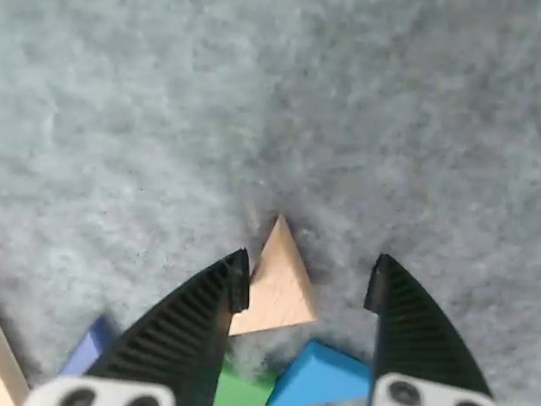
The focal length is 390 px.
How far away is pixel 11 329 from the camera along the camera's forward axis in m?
0.145

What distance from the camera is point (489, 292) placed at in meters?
0.125

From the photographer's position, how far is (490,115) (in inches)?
3.93

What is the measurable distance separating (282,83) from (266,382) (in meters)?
0.104

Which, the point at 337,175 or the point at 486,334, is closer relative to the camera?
the point at 337,175

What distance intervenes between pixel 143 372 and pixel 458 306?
100mm

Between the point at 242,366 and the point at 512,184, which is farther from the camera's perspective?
the point at 242,366

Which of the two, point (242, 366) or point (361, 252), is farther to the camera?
point (242, 366)

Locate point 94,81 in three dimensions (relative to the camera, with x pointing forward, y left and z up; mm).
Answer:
(100, 45, 31)

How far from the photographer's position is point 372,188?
111 millimetres

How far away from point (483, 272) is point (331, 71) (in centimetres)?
7.8

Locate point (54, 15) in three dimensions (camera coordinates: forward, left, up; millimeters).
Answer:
(93, 52, 46)

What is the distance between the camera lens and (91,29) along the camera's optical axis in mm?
95

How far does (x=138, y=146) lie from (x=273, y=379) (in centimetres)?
9.7

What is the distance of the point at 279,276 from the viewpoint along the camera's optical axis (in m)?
0.117

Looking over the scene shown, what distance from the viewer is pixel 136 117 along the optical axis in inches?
4.11

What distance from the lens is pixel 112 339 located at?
143 millimetres
